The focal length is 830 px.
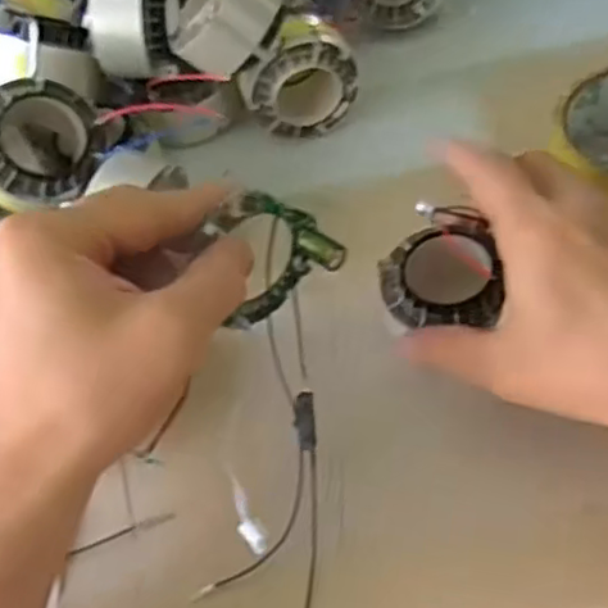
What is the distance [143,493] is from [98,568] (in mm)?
37

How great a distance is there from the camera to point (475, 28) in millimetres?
562

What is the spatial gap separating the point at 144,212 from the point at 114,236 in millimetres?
15

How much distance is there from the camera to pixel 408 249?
402 millimetres

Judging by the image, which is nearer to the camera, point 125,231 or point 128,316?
point 128,316

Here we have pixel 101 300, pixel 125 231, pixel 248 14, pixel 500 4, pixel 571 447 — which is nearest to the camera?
pixel 101 300

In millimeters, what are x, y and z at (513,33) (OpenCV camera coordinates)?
(140, -180, 555)

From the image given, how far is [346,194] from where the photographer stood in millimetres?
482

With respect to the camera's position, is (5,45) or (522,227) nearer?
(522,227)

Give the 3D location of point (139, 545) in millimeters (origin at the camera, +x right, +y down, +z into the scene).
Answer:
(-74, 108, 371)

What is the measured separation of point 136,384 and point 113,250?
0.056 metres

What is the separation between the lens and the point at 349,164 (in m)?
0.492

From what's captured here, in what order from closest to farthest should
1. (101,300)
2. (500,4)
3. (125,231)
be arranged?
(101,300) < (125,231) < (500,4)

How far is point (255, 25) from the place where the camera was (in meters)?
0.440

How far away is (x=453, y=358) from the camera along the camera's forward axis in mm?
351

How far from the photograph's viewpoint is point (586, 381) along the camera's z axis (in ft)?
0.992

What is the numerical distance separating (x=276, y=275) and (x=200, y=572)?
0.459 ft

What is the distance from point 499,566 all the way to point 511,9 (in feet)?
1.264

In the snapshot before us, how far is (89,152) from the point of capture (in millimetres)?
429

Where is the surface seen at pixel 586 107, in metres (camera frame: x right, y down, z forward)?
(0.156, -0.109, 0.456)

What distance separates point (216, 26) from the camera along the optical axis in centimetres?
43.4

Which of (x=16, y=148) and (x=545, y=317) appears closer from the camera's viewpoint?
(x=545, y=317)

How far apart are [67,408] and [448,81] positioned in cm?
35.7
